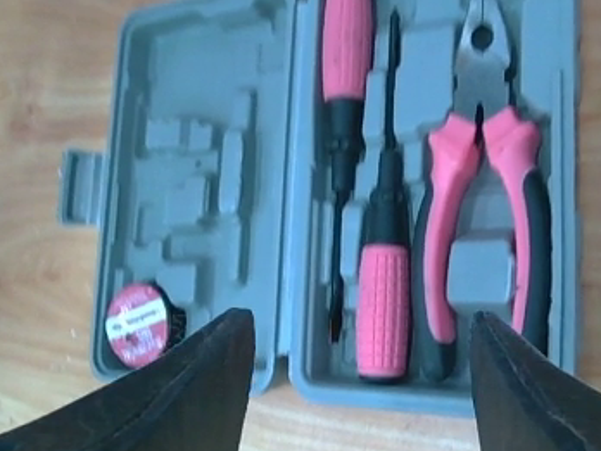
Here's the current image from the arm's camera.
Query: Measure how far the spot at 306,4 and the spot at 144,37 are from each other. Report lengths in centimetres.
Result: approximately 12.0 centimeters
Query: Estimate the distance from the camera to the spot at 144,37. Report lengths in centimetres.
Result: approximately 39.7 centimeters
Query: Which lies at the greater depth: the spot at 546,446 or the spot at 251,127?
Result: the spot at 251,127
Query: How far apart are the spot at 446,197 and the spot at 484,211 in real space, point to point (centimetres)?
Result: approximately 1.9 centimeters
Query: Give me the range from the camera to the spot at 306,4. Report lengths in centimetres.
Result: approximately 31.8 centimeters
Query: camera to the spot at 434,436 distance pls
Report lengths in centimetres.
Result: approximately 27.4 centimeters
